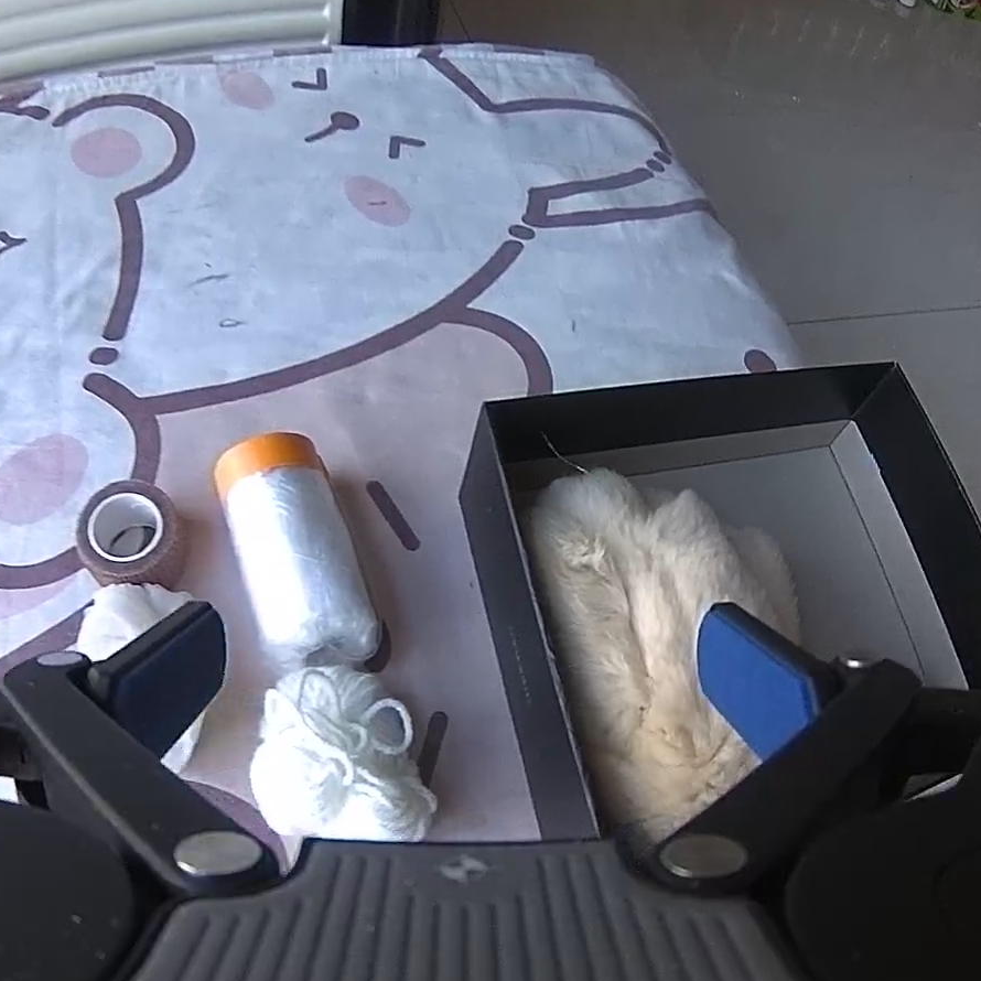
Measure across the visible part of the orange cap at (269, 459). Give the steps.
True size ~ 4.1 cm
Endpoints: (214, 473), (314, 448)
Size in pixels = sqrt((314 - 214)**2 + (473 - 448)**2) = 103 px
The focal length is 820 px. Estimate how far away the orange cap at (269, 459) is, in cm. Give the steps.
Depth = focal length * true size / size in pixels = 820 * 4.1 / 103 = 32.6 cm
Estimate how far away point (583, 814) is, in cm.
22.6
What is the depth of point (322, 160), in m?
0.471
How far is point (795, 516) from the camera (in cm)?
36.4
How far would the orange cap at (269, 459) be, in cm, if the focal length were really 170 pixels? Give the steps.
Depth = focal length * true size / size in pixels = 170 * 4.1 / 103 = 6.8 cm
